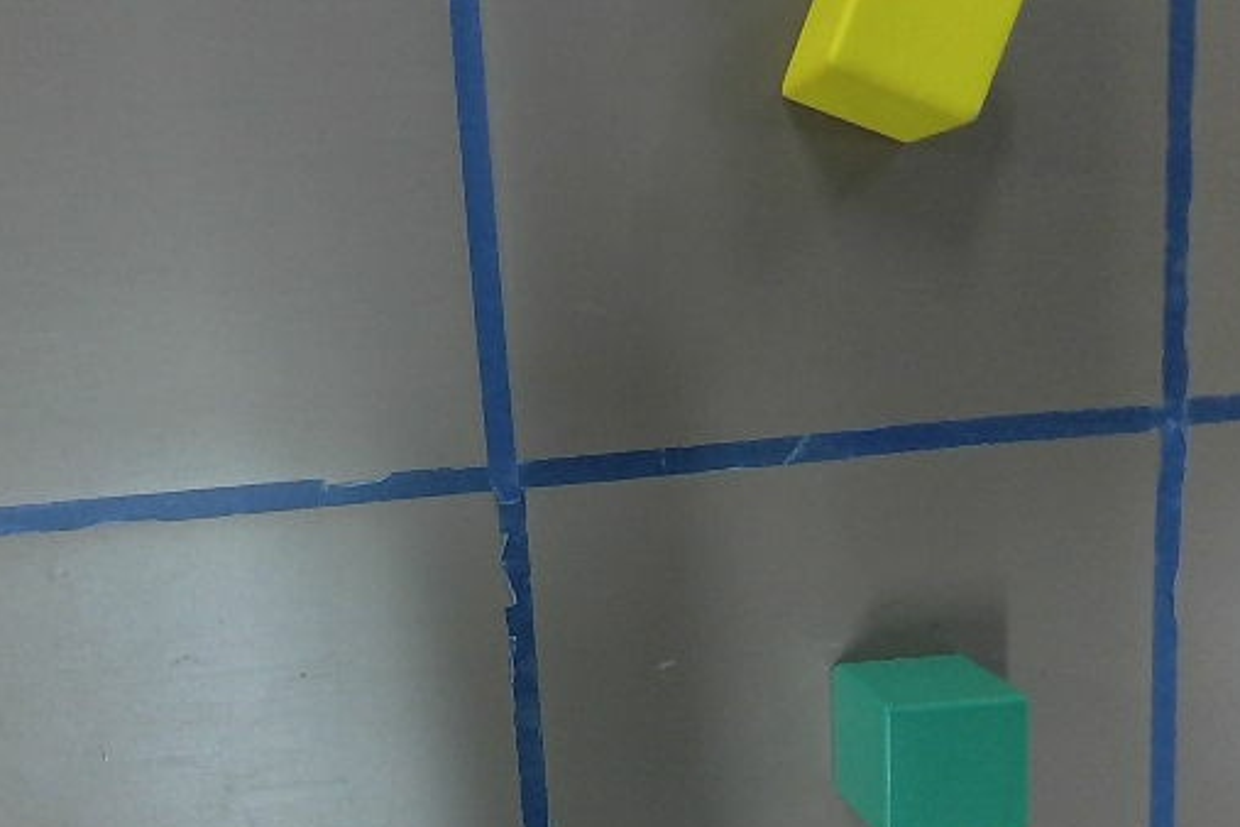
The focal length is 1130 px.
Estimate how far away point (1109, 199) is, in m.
0.392
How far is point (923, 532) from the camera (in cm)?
40.7
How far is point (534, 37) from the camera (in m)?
0.370
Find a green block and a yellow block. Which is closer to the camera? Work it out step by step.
Green block: at (925, 727), depth ≈ 36.5 cm
Yellow block: at (898, 52), depth ≈ 33.2 cm
Comparison: 33.2 < 36.5
Closer: yellow block
